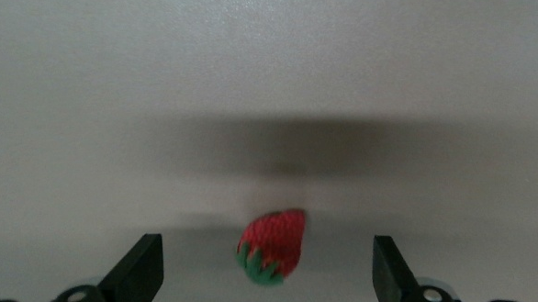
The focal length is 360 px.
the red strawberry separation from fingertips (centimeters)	0.6
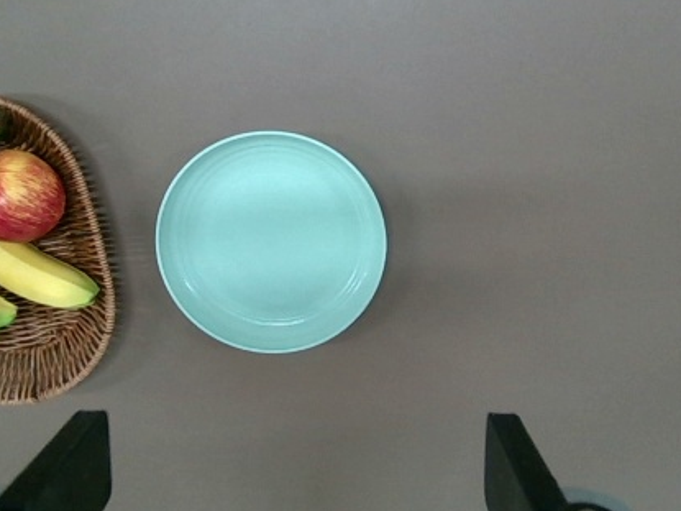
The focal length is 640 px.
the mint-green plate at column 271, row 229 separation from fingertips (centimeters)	40.2
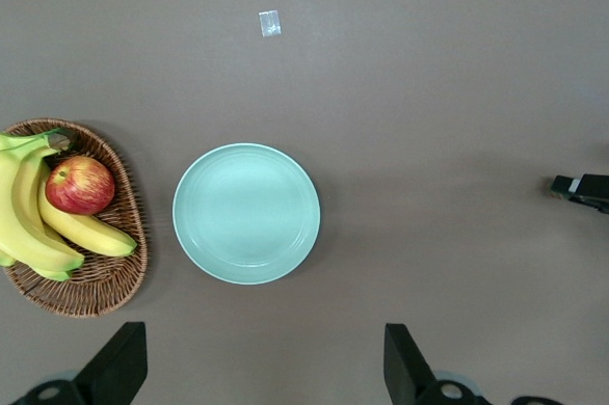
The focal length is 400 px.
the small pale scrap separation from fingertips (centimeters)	43.8
